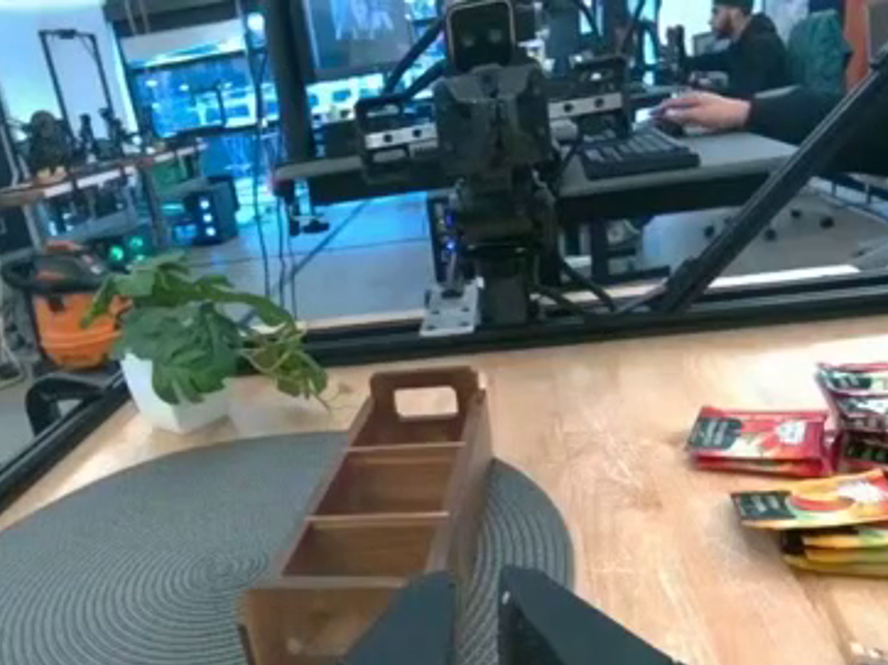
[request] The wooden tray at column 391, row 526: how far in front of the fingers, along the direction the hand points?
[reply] 24.3 cm
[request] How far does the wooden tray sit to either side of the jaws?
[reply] 1.3 cm to the left
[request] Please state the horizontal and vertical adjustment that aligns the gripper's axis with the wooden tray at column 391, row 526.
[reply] 1.3 cm to the left, then 10.5 cm down
